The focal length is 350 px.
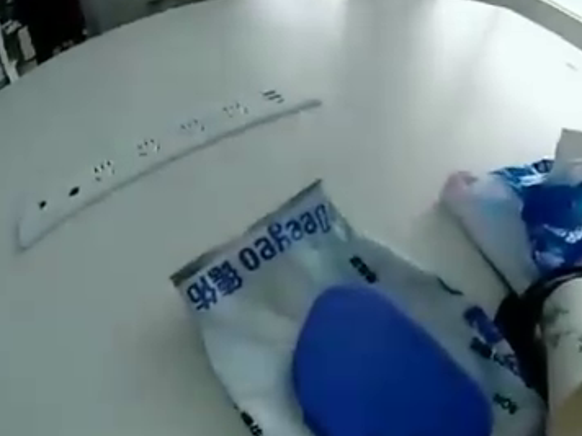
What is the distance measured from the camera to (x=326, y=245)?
0.206m

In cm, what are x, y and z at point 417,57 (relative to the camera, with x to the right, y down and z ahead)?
(16.1, -23.3, 42.8)

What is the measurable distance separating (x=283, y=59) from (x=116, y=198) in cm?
26.8

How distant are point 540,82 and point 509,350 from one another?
0.500m

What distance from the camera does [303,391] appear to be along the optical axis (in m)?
0.154

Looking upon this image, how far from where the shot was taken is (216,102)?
0.359 meters

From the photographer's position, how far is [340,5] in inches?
24.34

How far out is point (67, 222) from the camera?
268 millimetres

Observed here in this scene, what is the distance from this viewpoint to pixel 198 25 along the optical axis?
57.9 centimetres

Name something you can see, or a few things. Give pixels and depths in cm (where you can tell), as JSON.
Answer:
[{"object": "white round table", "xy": [49, 355]}, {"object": "white power strip", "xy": [164, 151], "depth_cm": 31.0}, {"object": "blue tissue pack", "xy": [548, 208], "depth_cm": 18.6}, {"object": "white-and-blue wipes packet", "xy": [252, 314], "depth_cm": 18.5}]

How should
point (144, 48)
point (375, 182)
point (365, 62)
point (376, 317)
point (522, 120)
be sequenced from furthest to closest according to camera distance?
1. point (144, 48)
2. point (365, 62)
3. point (522, 120)
4. point (375, 182)
5. point (376, 317)

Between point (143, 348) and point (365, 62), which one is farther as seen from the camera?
point (365, 62)

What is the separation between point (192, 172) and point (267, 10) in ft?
1.626

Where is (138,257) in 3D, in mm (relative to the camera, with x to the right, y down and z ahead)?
(-112, 23, 234)

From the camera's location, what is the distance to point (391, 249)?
204mm

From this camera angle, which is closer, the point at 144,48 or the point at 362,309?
the point at 362,309

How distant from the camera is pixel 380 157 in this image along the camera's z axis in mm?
280

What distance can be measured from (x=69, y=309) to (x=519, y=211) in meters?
0.323
